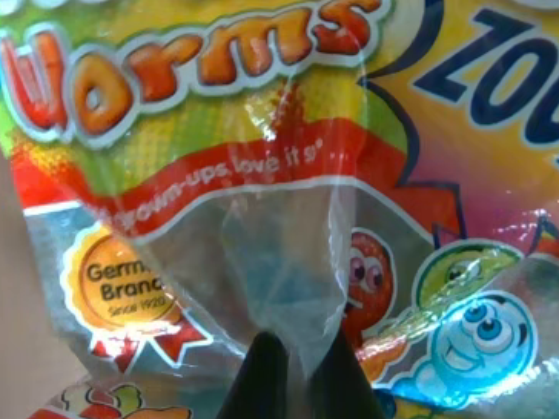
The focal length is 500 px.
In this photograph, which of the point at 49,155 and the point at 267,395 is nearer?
the point at 267,395

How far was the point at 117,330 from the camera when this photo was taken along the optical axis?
9.8 cm

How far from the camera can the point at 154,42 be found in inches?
3.26

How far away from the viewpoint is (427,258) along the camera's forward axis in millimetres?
84

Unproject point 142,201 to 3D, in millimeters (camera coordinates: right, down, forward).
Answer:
(-24, -1, 90)

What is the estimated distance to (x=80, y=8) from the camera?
0.083m

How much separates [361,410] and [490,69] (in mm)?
54

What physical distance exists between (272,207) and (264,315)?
1.8 centimetres

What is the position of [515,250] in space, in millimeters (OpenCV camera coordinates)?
(40, 7, 85)

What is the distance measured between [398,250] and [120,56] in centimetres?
5.8

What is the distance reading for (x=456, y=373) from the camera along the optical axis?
3.54 inches

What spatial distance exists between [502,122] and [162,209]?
0.059 meters

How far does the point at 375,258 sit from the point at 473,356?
0.085 feet

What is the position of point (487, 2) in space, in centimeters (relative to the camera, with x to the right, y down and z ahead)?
(3.2, -3.2, 7.4)

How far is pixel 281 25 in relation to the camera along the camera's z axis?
0.260 feet

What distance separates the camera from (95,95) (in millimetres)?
86

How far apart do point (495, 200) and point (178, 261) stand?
0.183 feet

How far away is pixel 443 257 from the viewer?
3.30 inches

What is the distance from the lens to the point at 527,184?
80mm
